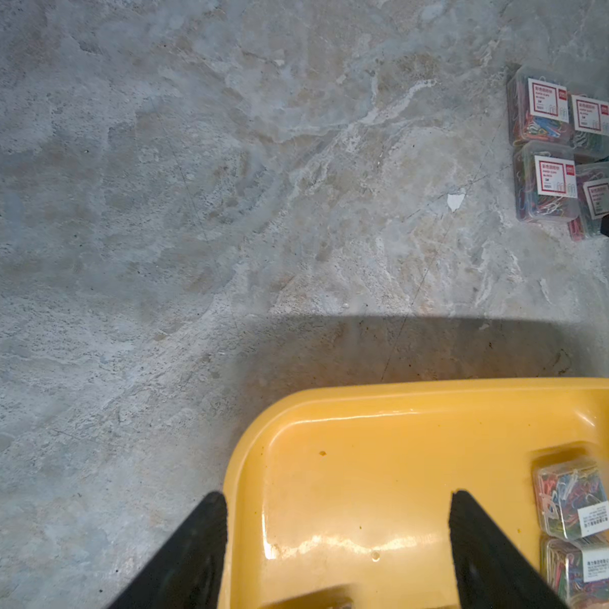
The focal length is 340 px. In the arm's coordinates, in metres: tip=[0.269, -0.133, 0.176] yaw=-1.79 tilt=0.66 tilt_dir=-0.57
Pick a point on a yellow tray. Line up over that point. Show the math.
Yellow tray: pixel (351, 464)
Spot straight below the gripper: (281, 418)
Error right in the image ≈ 0.053 m
Error up in the image ≈ -0.033 m
Image right, in the arm's axes = (cos(yaw), sin(yaw)) = (cos(-1.79), sin(-1.79)) = (-0.217, -0.976)
Image up, in the arm's axes = (-sin(yaw), cos(yaw)) = (0.976, -0.217)
Move = error right * image right + error up * image up = 0.053 * (-0.217, -0.976) + (-0.033) * (0.976, -0.217) = (-0.044, -0.045) m
Target = tip + move = (0.269, -0.133) + (-0.044, -0.045) = (0.225, -0.178) m
Distance to move = sqrt((-0.044)^2 + (-0.045)^2) = 0.063 m
Lined up to begin with (within 0.02 m)? 0.063 >= 0.02, so no
